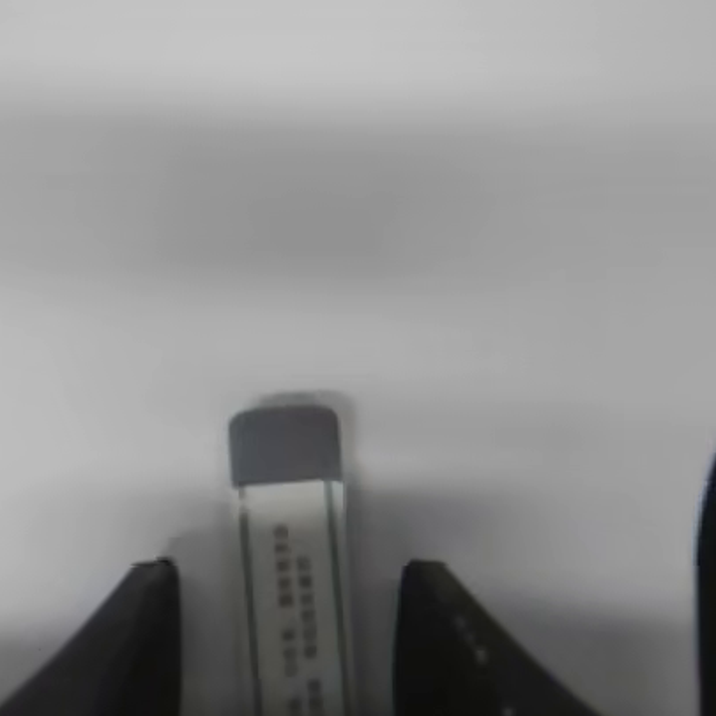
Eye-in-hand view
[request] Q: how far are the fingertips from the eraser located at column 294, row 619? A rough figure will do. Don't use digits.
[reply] two millimetres
